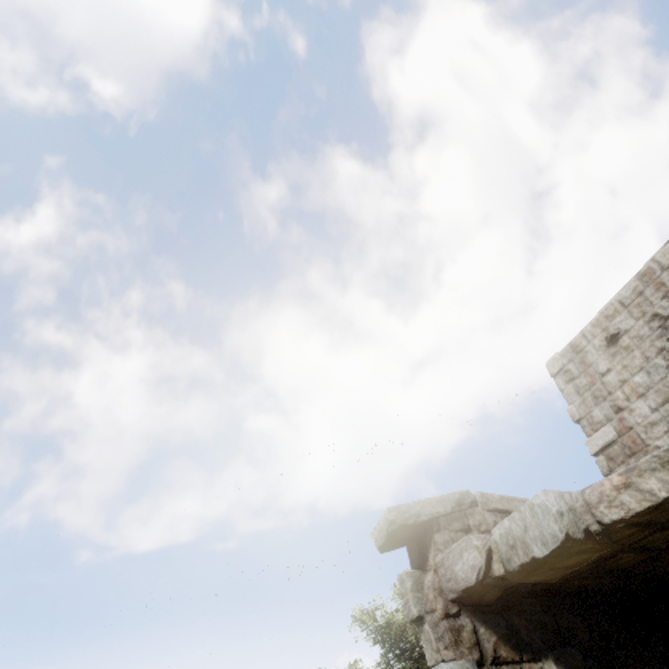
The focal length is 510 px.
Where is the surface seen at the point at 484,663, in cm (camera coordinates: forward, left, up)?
(412, -131, -288)

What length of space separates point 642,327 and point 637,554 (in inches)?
246

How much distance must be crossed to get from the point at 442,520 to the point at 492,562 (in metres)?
0.85

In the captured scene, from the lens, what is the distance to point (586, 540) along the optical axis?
374cm

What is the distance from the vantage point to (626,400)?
9.31 meters

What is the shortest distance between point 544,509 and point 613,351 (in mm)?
7177

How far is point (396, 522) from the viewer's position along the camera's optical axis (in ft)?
15.7

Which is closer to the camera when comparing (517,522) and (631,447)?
(517,522)

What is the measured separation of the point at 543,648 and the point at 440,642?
1.05m

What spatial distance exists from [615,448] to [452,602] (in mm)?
6536

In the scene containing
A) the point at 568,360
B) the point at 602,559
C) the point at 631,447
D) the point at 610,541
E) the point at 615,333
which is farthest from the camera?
the point at 568,360

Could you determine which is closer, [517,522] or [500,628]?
[517,522]

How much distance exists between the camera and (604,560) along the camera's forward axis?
4.33m

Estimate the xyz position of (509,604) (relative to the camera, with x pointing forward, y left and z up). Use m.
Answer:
(4.65, -1.72, -2.65)

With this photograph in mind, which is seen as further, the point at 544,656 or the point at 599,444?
the point at 599,444

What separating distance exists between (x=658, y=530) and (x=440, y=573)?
193cm

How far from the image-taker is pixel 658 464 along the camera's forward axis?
3695 millimetres

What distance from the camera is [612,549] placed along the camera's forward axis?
4140mm

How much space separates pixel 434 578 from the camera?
4.60 m

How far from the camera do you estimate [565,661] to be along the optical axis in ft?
14.2

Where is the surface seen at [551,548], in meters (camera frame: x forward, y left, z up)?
(3.75, -1.71, -1.69)

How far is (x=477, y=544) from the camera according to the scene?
14.4ft

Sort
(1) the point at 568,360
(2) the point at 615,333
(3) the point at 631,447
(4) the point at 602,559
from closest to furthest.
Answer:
(4) the point at 602,559 < (3) the point at 631,447 < (2) the point at 615,333 < (1) the point at 568,360
